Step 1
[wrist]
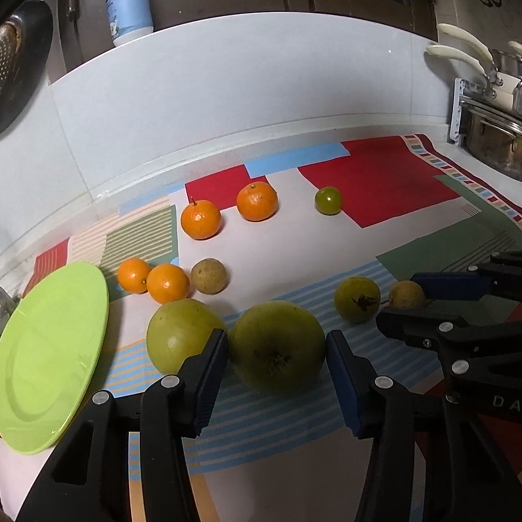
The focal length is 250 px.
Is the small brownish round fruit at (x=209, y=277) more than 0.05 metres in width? Nope
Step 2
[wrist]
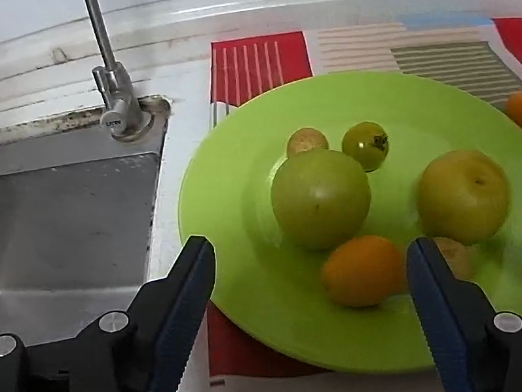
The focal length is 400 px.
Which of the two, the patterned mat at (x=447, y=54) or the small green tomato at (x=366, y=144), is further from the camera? patterned mat
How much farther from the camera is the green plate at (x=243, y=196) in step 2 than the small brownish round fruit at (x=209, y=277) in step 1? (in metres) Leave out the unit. 0.053
